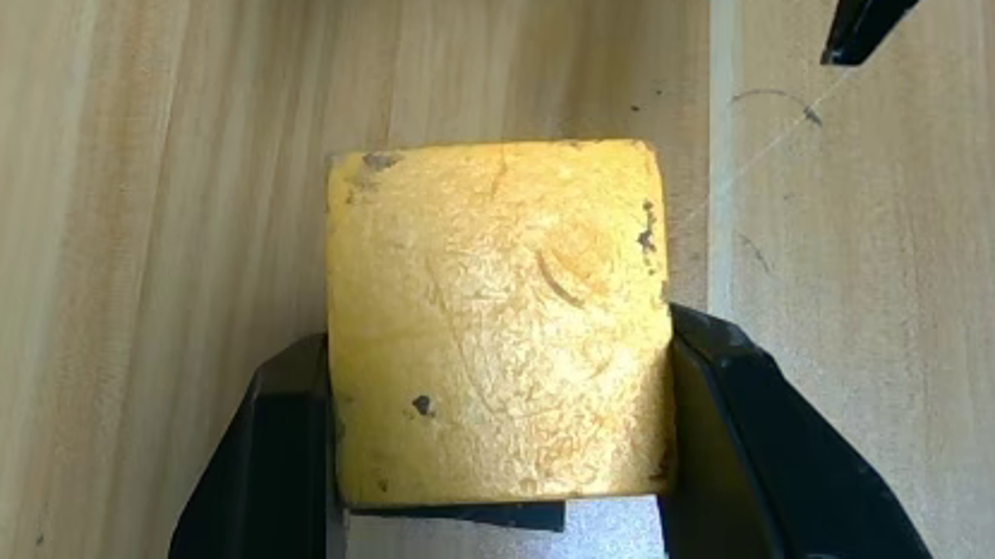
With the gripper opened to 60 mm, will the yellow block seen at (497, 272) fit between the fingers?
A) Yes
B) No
A
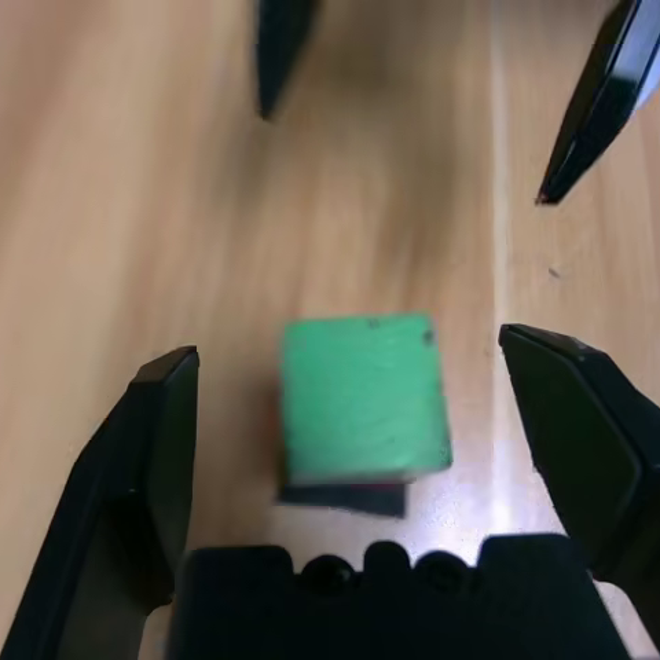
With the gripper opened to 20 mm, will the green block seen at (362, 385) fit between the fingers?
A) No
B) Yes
A
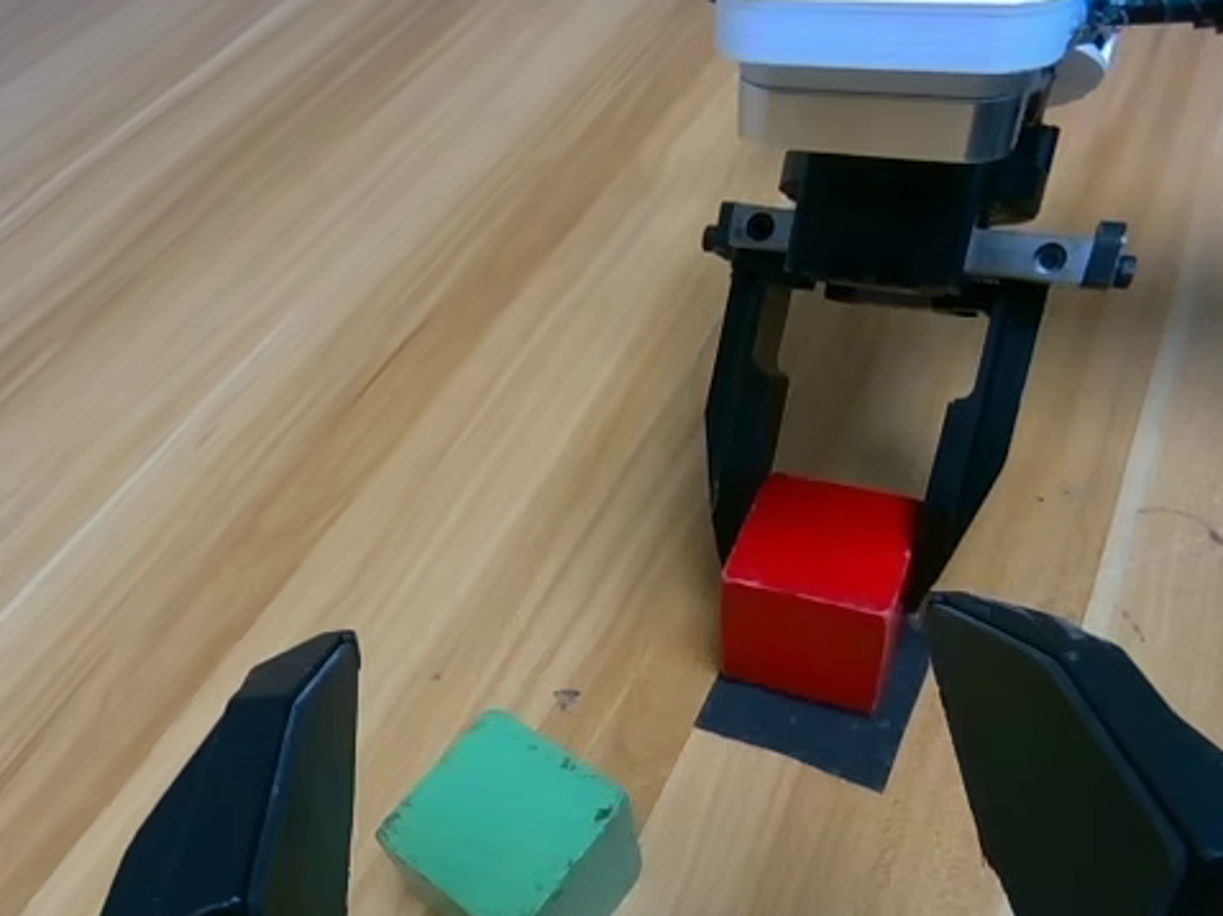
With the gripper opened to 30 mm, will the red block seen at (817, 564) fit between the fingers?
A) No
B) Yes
A
